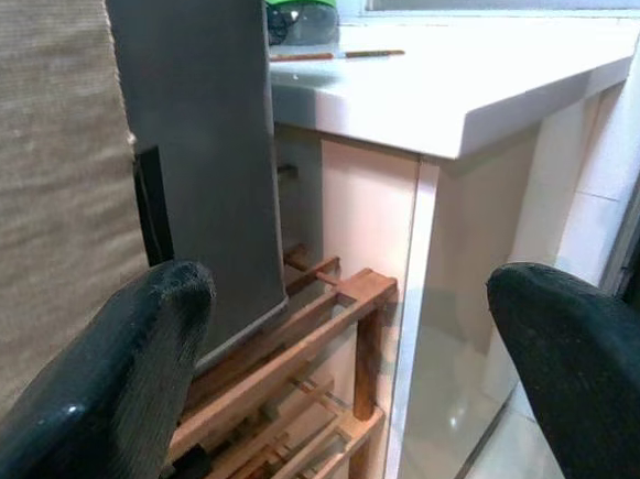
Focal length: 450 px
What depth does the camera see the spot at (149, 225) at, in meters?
About 0.238 meters.
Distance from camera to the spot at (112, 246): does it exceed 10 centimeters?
Yes
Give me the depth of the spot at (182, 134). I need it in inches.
About 9.4 inches.
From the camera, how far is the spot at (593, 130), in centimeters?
The depth is 76.3 centimeters.
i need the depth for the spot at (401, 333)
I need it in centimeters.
It's 46.9 centimeters away.
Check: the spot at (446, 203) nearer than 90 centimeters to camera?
Yes
